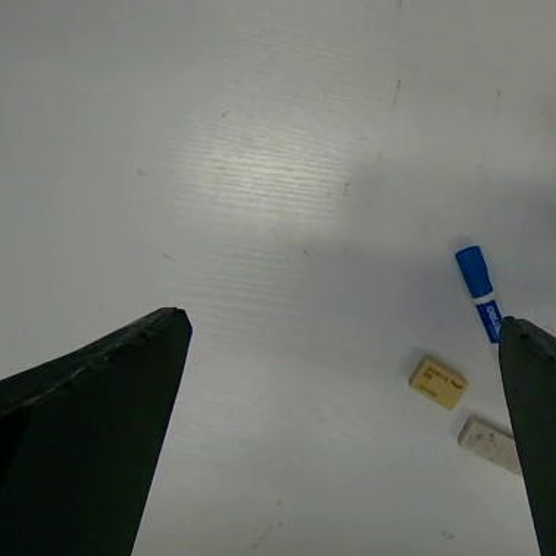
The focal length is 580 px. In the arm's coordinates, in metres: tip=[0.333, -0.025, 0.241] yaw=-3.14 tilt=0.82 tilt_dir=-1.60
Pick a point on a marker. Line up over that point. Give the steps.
Marker: at (478, 293)
Going straight down, the gripper lands at: (343, 264)
Error right in the picture ≈ 0.086 m
Error up in the picture ≈ -0.017 m
Picture right, in the arm's axes = (cos(yaw), sin(yaw)) = (cos(-3.14), sin(-3.14)) = (-1.000, -0.002)
Picture up, in the arm's axes = (-sin(yaw), cos(yaw)) = (0.002, -1.000)
Move = error right × picture right + error up × picture up = 0.086 × (-1.000, -0.002) + (-0.017) × (0.002, -1.000) = (-0.086, 0.017) m
New position = tip + move = (0.333, -0.025) + (-0.086, 0.017) = (0.247, -0.008) m
Length of the move = √((-0.086)² + 0.017²) = 0.088 m
Lined up before moving (within 0.02 m)? 0.088 ≥ 0.02, so no
